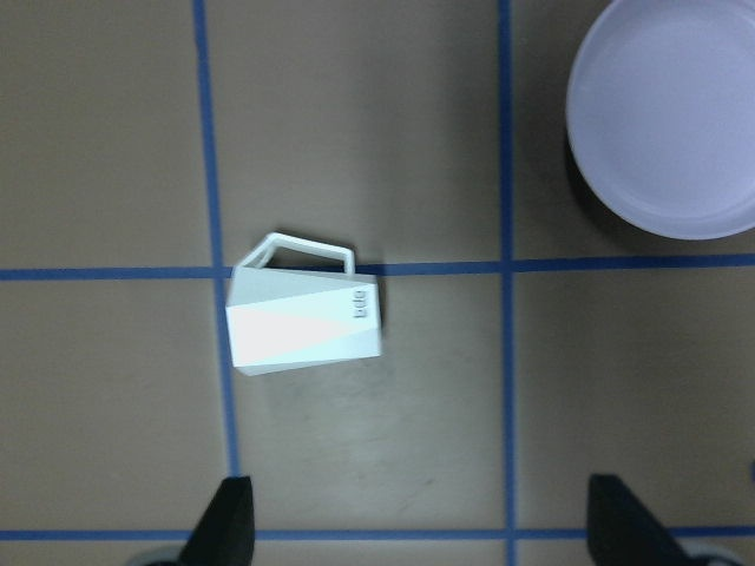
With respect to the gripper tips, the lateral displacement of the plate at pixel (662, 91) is twenty centimetres right.
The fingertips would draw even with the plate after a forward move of twenty-eight centimetres.
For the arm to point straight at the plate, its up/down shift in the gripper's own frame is eighteen centimetres up.
